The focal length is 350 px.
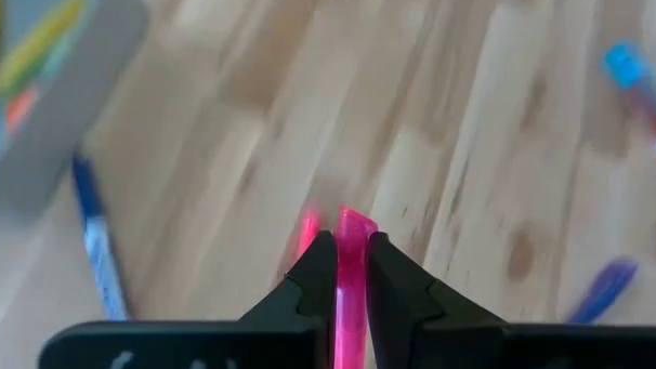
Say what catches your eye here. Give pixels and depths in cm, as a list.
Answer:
- smooth pink marker (351, 286): 10.5 cm

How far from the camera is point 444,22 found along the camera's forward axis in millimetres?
280

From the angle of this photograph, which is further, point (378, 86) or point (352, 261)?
point (378, 86)

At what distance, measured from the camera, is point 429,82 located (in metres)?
0.264

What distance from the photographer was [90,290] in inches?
7.90

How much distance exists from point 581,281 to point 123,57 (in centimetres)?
34.5

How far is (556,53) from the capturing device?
0.286 metres

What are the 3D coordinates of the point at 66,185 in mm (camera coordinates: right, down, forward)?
(-162, 1, 213)

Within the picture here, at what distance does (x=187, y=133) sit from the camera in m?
0.231

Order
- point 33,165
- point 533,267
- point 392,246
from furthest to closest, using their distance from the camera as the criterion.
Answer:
point 533,267
point 33,165
point 392,246

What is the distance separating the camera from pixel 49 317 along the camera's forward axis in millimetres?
195

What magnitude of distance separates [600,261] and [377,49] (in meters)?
0.221

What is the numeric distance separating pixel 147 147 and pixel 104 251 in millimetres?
69

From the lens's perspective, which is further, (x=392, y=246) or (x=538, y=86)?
(x=538, y=86)

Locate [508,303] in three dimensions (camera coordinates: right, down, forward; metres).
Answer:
(0.119, 0.079, 0.230)

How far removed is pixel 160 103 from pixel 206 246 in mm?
102

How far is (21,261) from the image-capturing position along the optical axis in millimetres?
200

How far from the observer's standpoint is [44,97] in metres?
0.175
